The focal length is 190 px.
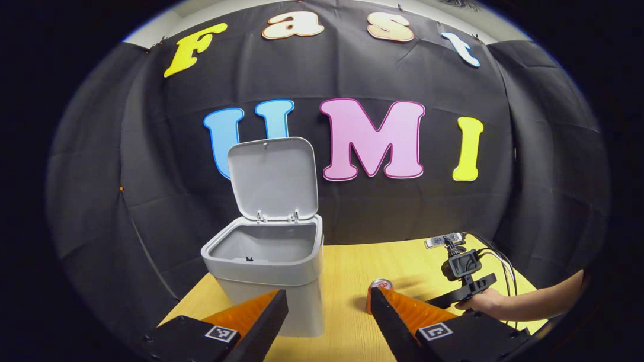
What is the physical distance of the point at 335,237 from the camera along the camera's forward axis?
2.414 feet

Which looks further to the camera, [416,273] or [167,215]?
[167,215]

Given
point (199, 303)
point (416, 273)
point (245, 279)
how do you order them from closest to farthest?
1. point (245, 279)
2. point (199, 303)
3. point (416, 273)

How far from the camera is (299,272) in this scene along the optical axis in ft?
0.761

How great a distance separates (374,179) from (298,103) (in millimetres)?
392

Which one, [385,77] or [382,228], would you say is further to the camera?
[382,228]

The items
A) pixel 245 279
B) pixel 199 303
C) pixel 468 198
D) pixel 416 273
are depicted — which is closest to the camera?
pixel 245 279

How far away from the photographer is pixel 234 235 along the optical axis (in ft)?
1.247

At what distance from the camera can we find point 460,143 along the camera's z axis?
57.5cm

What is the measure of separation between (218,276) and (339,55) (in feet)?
2.522

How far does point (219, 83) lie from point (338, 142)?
51.6cm

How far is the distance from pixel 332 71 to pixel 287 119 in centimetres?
24.5

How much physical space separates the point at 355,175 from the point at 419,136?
283mm

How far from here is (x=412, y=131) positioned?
58.1 cm

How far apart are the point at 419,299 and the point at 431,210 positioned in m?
0.412

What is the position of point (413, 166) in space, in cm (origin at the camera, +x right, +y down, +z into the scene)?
(32.4, -6.4, 62.0)

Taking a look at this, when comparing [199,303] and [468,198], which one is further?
[468,198]

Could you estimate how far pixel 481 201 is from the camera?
0.637m

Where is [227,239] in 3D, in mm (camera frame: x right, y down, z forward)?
(-202, 134, 347)

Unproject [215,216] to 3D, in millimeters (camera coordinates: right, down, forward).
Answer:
(-457, 161, 704)

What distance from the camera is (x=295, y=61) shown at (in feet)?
1.737

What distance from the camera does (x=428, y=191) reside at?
64.7 centimetres

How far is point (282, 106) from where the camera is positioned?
57.4cm
